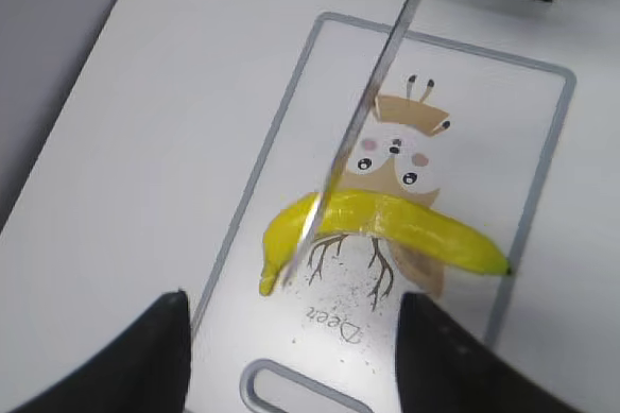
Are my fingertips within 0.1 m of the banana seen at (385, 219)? no
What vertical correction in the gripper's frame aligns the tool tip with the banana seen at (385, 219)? down 0.080 m
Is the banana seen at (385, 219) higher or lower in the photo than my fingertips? higher
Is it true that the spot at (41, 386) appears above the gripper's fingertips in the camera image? no
